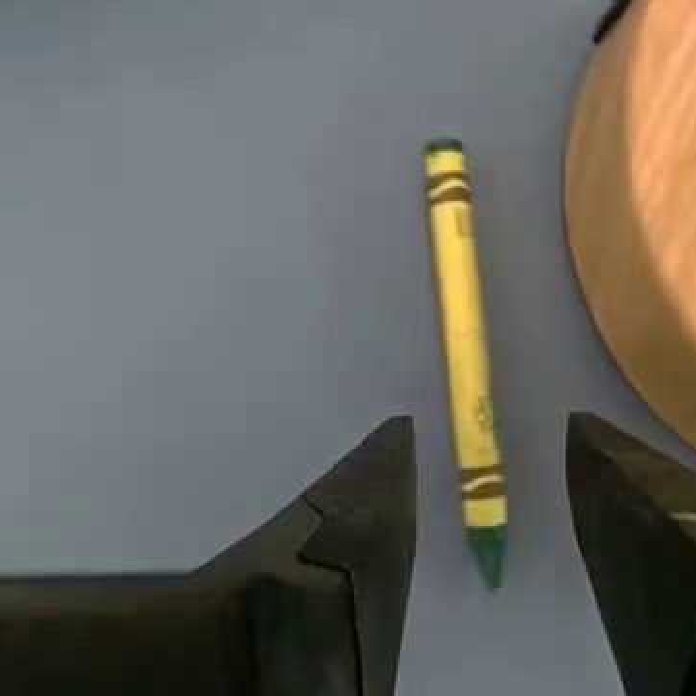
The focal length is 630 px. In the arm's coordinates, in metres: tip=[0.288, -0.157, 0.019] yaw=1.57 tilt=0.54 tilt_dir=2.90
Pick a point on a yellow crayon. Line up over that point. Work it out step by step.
Yellow crayon: at (484, 505)
Where the gripper would land: (471, 456)
Gap right in the picture ≈ 0.003 m
Gap up in the picture ≈ -0.010 m
Picture right, in the arm's axes = (cos(yaw), sin(yaw)) = (cos(1.57), sin(1.57)) = (0.001, 1.000)
Picture up, in the arm's axes = (-sin(yaw), cos(yaw)) = (-1.000, 0.001)
Move = gap right * picture right + gap up * picture up = 0.003 * (0.001, 1.000) + (-0.010) * (-1.000, 0.001) = (0.010, 0.003) m
Goal = tip + move = (0.288, -0.157) + (0.010, 0.003) = (0.298, -0.154) m
Distance to move = sqrt(0.010^2 + 0.003^2) = 0.010 m
Lined up to begin with (within 0.02 m)? 0.010 < 0.02, so yes
